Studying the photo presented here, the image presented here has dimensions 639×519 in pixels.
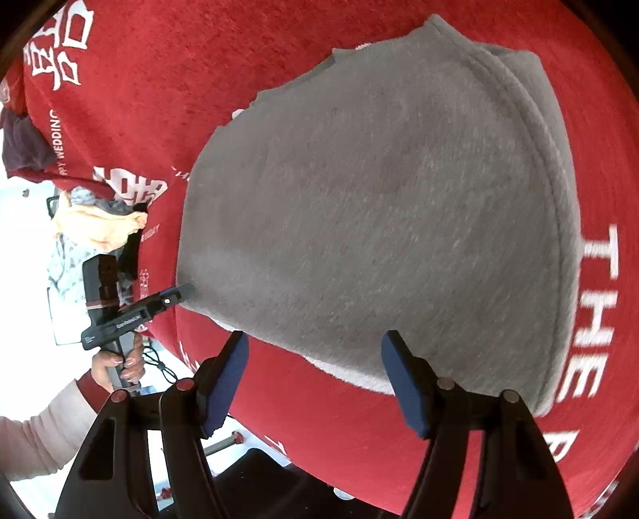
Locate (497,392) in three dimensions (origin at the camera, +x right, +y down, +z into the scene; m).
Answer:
(0.106, 0.069, 0.099)

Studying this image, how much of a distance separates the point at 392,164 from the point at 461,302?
0.311ft

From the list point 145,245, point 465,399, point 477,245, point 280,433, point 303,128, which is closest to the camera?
point 465,399

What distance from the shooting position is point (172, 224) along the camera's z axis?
549 millimetres

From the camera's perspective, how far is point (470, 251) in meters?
0.117

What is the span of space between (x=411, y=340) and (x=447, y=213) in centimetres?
7.8

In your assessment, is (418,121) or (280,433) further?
(280,433)

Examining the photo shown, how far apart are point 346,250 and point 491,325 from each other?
0.104 m

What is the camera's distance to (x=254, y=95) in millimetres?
250

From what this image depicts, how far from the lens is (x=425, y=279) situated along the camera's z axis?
13.2cm

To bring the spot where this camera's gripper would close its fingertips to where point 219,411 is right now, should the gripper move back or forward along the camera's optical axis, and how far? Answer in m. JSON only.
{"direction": "back", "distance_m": 0.052}

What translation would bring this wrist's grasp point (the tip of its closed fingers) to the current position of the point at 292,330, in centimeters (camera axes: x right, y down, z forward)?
(-1.9, 1.1, 6.7)

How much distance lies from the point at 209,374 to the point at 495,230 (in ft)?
0.510

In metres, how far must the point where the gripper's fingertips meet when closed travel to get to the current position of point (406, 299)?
0.059

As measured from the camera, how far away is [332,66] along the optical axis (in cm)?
18.1

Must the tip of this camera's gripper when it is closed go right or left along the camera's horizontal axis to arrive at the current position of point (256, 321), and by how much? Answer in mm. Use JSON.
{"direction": "left", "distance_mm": 54}

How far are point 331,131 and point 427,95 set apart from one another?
8.2cm

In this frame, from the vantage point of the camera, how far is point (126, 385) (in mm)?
240

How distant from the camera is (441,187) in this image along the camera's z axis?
0.414 feet

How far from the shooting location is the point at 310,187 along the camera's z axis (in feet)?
0.604

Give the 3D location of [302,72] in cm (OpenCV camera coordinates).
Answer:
(-1.3, -22.2, 20.8)

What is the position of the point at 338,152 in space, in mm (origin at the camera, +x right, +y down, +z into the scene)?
(18, -89, 168)

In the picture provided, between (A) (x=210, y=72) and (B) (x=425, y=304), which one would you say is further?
(A) (x=210, y=72)

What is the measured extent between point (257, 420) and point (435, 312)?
0.851ft

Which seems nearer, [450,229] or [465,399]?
[465,399]

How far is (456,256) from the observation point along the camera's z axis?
0.123m

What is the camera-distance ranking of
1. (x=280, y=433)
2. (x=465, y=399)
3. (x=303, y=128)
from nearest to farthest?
(x=465, y=399) < (x=303, y=128) < (x=280, y=433)
